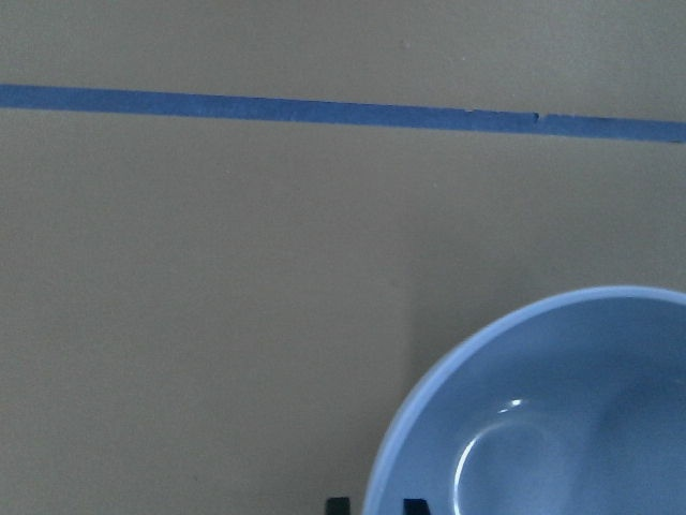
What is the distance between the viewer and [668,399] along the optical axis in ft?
0.61

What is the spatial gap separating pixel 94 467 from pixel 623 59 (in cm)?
28.2

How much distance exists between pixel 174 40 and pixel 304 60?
5.6 cm

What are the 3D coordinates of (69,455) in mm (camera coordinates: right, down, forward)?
(-105, 75, 189)

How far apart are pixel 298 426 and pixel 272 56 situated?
6.06 inches

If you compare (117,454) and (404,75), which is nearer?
(117,454)

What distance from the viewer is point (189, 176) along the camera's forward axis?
204mm

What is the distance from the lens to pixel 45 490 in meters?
0.19

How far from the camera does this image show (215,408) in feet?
0.64

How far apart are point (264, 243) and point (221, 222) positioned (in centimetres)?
1.9

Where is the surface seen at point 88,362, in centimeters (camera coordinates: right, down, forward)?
(-9.9, 4.0, 19.3)

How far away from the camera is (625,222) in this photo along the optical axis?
0.709 ft

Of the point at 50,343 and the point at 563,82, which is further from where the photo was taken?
the point at 563,82

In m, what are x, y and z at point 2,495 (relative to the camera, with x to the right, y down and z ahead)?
(-0.128, 0.089, 0.186)

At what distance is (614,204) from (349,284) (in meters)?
0.12

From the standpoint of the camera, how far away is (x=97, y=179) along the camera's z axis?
0.20m

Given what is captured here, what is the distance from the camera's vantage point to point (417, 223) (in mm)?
209

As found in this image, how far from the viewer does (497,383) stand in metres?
0.19

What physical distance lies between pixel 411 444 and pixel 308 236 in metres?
0.09

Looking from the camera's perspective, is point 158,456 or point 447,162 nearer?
point 158,456

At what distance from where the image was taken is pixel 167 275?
0.20m
